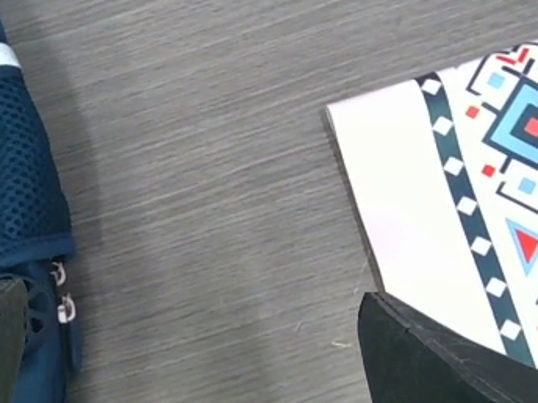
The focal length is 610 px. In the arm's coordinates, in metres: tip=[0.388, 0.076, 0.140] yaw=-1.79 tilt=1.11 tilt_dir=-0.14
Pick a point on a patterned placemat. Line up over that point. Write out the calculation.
Patterned placemat: pixel (512, 167)
Where the gripper would land: (234, 333)
Gap right in the picture ≈ 0.120 m
Gap up in the picture ≈ 0.071 m
Picture right, in the arm's axes = (cos(yaw), sin(yaw)) = (cos(-1.79), sin(-1.79)) = (-0.217, -0.976)
Picture up, in the arm's axes = (-sin(yaw), cos(yaw)) = (0.976, -0.217)
Move = gap right · picture right + gap up · picture up = 0.120 · (-0.217, -0.976) + 0.071 · (0.976, -0.217) = (0.043, -0.133) m
Target = tip + move = (0.388, 0.076) + (0.043, -0.133) = (0.431, -0.057) m
Distance to move = √(0.043² + (-0.133)²) = 0.140 m
Lined up before moving (within 0.02 m)? 0.140 ≥ 0.02, so no
